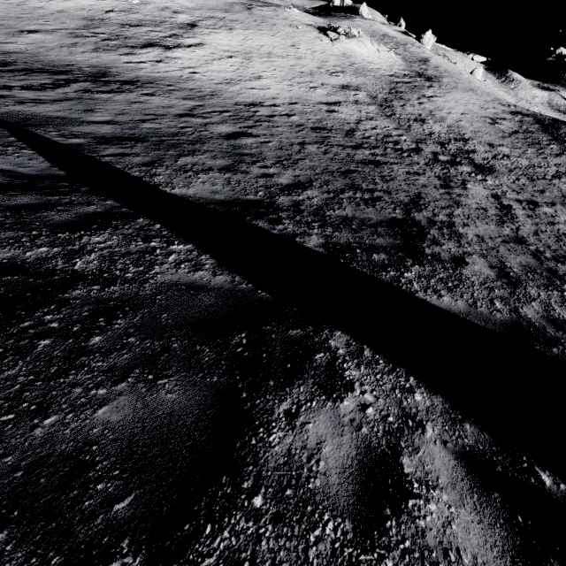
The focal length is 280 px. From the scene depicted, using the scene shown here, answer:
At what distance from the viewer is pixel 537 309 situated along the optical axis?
5402mm

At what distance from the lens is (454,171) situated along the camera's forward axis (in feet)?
47.9

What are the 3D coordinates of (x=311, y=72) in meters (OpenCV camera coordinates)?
(2.54, -18.66, 25.03)

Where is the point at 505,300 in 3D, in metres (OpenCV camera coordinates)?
(4.26, 0.33, 5.42)

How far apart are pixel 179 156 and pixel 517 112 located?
3776 centimetres

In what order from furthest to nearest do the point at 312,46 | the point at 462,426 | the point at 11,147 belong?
the point at 312,46 → the point at 11,147 → the point at 462,426

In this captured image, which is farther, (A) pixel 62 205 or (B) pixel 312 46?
(B) pixel 312 46

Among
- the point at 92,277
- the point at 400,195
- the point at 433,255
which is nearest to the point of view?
the point at 92,277

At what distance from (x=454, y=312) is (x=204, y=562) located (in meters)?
4.66

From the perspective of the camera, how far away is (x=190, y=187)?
703cm

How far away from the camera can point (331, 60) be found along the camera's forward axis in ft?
94.7

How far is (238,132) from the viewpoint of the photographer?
41.2 feet

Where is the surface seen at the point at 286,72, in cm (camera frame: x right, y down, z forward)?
(33, -1731, 2333)

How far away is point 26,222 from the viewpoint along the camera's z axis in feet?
13.2

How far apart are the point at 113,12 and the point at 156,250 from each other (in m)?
32.5

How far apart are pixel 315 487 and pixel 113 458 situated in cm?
123

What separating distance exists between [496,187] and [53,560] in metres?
18.0

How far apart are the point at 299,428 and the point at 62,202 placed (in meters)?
5.46

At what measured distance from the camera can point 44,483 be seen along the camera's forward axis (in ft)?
4.85

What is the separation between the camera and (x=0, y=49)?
53.4 feet

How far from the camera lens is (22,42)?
684 inches

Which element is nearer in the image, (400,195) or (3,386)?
(3,386)

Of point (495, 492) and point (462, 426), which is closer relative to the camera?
point (495, 492)
